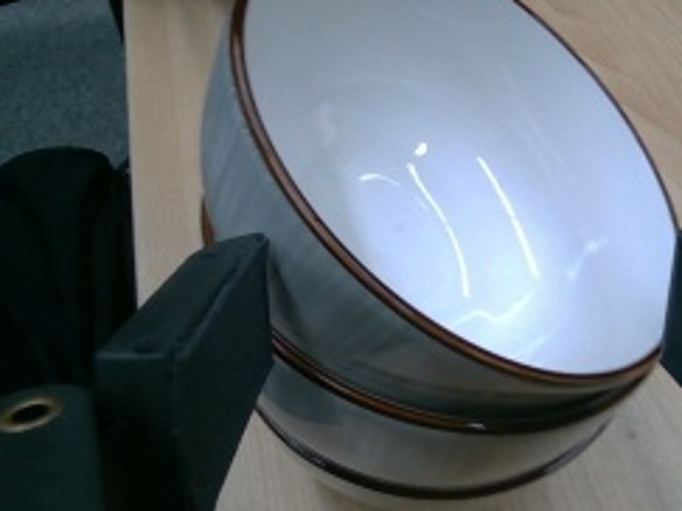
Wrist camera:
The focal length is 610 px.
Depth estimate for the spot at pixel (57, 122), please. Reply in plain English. The spot at pixel (57, 122) appears at a camera distance of 120.6 cm.
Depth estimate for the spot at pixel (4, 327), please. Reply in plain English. The spot at pixel (4, 327) appears at a camera distance of 28.3 cm.
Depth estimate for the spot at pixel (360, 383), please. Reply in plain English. The spot at pixel (360, 383) appears at a camera distance of 11.0 cm.
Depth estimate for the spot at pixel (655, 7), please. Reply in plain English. The spot at pixel (655, 7) appears at a camera distance of 34.4 cm.
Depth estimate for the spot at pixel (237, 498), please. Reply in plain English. The spot at pixel (237, 498) appears at a camera distance of 20.3 cm.
